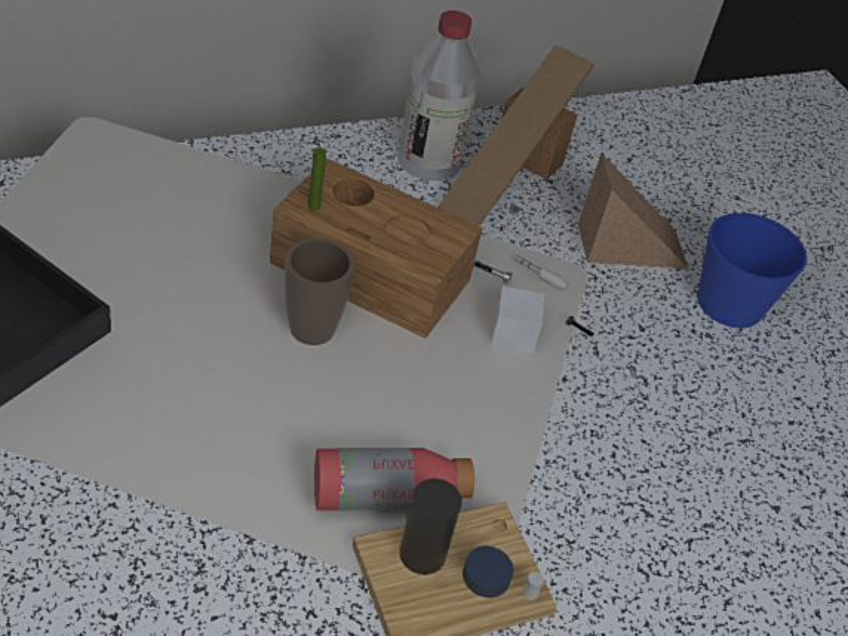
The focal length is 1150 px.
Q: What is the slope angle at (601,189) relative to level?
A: approximately 90°
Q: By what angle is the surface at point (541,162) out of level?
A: approximately 89°
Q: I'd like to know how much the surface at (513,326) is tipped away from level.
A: approximately 89°
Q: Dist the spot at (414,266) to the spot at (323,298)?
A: approximately 8.8 cm
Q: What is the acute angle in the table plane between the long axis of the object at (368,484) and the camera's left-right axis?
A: approximately 7°
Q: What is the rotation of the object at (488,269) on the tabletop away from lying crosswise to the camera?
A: approximately 27°
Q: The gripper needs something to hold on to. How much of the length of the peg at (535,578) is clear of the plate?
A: approximately 2.0 cm
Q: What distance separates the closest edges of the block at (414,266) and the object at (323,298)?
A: approximately 1.8 cm
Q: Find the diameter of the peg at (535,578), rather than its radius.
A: approximately 1.1 cm
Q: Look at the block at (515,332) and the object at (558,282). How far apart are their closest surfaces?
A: approximately 5.0 cm
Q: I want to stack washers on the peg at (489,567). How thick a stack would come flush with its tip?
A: approximately 1.2 cm
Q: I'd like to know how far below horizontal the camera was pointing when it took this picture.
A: approximately 45°
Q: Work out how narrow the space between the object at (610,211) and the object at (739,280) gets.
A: approximately 2.2 cm
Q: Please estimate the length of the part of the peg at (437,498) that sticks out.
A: approximately 6.8 cm
